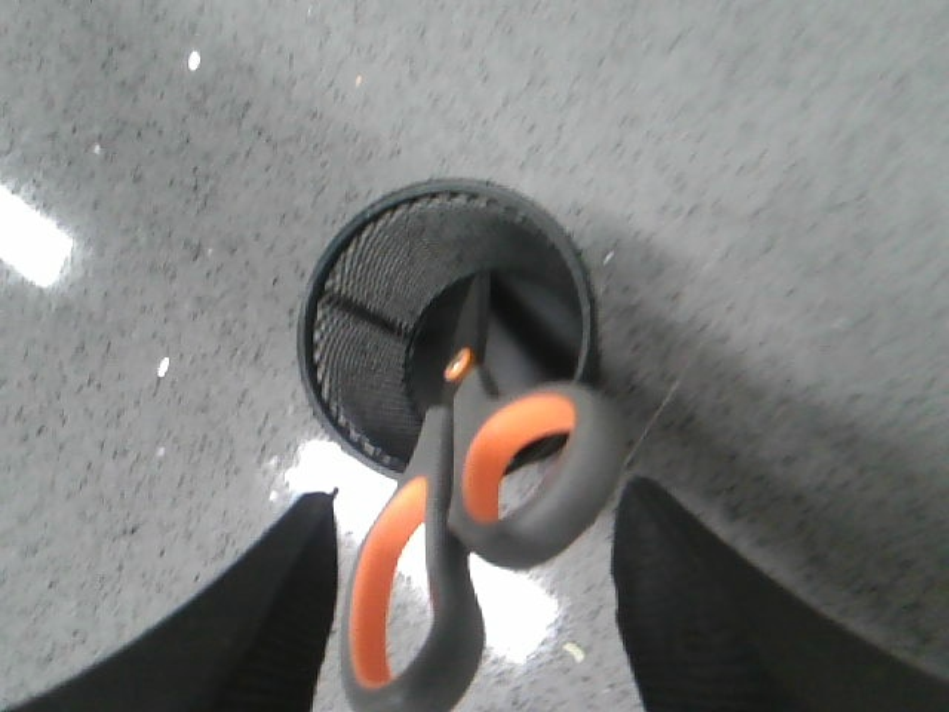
<question>How far left/right, up/down and in/out from the fingertips is the scissors, in mm? Return JSON. Use signs: + is left and down and forward.</question>
<answer>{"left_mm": 1, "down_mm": -1, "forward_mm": 35}</answer>
